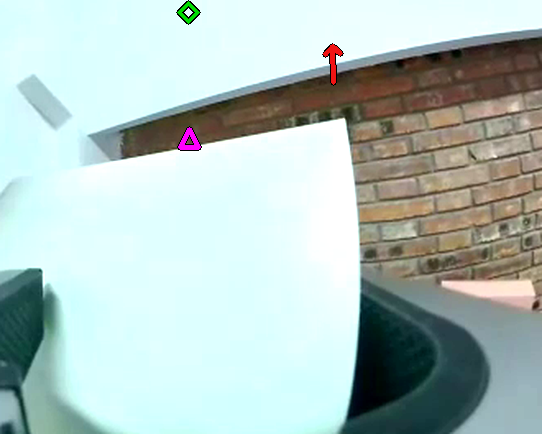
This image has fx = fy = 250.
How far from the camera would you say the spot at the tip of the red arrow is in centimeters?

54.6

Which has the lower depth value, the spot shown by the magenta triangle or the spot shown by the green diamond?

spot shown by the green diamond

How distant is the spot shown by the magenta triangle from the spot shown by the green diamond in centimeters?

43.0

